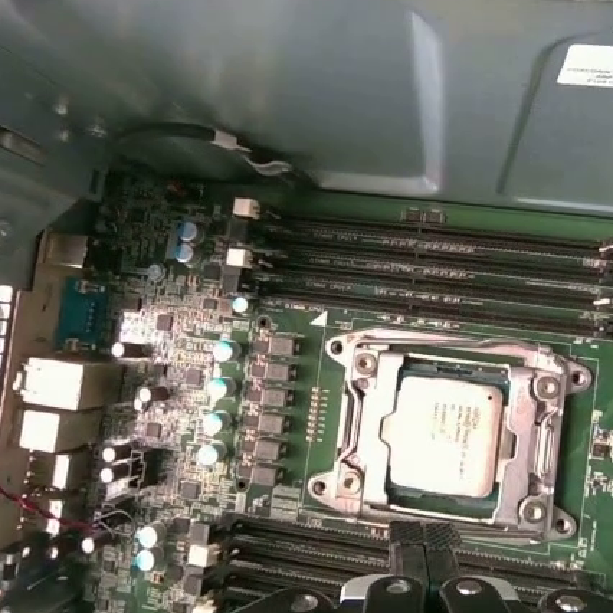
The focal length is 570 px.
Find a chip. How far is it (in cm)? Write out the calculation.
Position in the image: (442, 430)
Opposite edges: (382, 428), (496, 443)
Span in pixels = sqrt((496 - 382)^2 + (443 - 428)^2) = 115 px
Real span: about 4.3 cm
Distance from the camera = focal length * real span / span in pixels = 570 * 4.3 / 115 = 21.3 cm
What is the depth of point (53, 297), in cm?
22.6
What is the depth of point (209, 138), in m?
0.192
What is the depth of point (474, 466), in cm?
21.2
